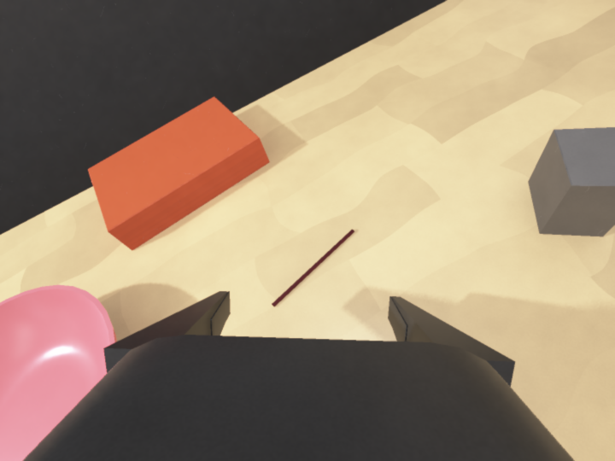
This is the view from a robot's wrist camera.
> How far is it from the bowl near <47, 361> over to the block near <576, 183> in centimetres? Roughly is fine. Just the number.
34
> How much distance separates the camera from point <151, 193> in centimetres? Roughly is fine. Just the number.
26
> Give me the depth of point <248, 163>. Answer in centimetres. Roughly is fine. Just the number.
28
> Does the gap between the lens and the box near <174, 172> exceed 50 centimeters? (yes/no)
No.
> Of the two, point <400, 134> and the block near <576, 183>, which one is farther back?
point <400, 134>
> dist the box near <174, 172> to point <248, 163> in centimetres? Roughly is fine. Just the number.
6
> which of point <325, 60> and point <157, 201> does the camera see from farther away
point <325, 60>
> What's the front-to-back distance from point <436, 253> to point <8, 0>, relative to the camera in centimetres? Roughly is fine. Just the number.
20
